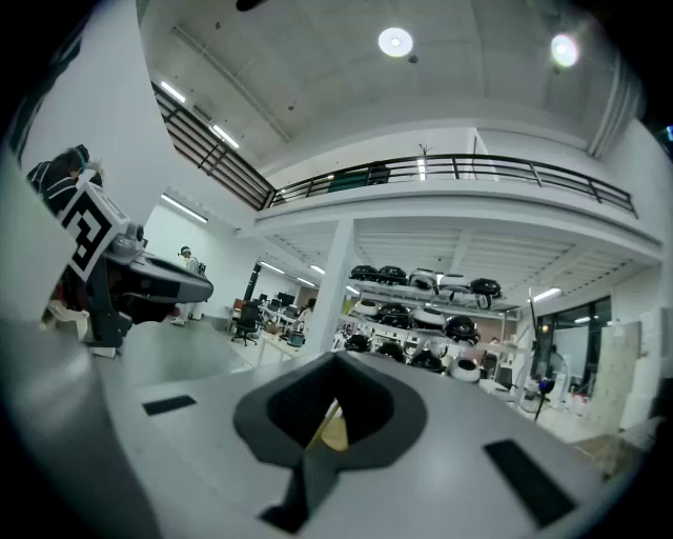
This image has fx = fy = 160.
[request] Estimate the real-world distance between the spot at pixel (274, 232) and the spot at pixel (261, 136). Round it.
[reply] 4.0 meters.
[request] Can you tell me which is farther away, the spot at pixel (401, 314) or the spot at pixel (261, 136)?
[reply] The spot at pixel (261, 136).
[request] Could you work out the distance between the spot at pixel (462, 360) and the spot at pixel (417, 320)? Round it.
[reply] 0.6 meters.
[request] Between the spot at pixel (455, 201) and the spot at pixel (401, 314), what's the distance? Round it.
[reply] 1.4 meters.
